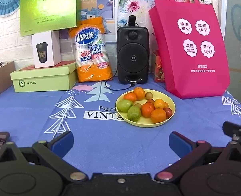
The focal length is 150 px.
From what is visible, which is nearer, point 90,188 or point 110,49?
point 90,188

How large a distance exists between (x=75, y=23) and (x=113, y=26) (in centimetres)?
17.9

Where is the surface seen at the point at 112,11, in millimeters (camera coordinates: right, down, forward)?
(-33, -378, 578)

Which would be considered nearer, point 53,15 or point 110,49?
point 53,15

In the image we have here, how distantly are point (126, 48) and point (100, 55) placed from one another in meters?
0.118

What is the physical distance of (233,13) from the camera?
21.67 inches

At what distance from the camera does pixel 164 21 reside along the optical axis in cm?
49.4

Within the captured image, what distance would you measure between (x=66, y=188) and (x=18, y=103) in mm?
551

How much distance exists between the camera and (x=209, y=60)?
0.516 m

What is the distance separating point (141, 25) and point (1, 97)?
710mm

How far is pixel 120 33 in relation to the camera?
52.3cm

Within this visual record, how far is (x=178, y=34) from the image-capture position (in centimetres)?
50.1

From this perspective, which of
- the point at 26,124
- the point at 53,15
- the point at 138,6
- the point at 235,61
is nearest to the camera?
the point at 26,124

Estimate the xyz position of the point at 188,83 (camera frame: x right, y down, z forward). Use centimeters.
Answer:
(24.5, -5.2, 49.4)

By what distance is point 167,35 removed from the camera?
0.488 metres

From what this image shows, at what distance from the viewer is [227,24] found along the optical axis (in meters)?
0.586

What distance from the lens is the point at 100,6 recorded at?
563 mm
